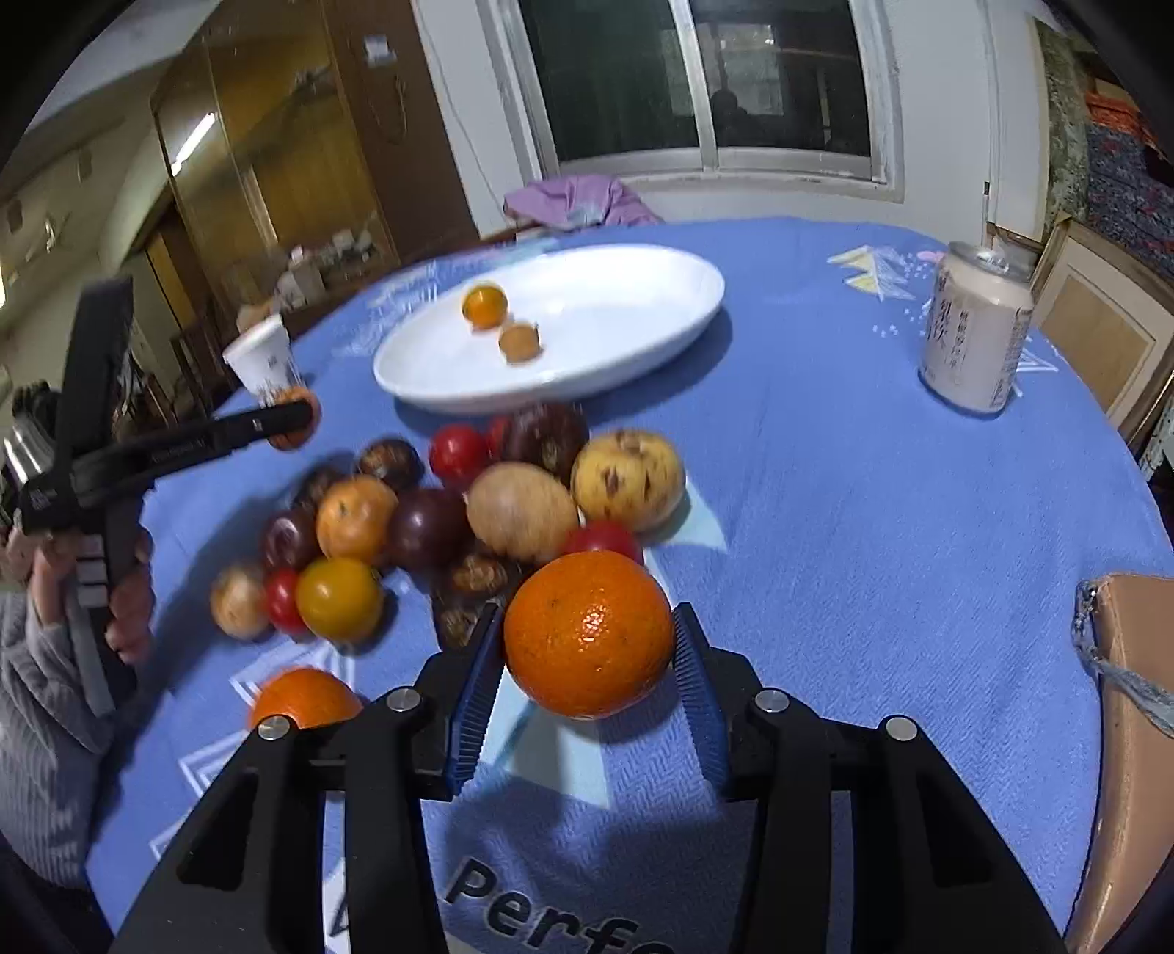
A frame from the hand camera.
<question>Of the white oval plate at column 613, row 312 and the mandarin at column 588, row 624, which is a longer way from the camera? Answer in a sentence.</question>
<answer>The white oval plate lies farther out.</answer>
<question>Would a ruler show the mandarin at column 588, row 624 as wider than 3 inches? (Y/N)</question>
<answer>N</answer>
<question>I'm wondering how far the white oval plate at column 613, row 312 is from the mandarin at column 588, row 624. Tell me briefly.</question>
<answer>11 inches</answer>
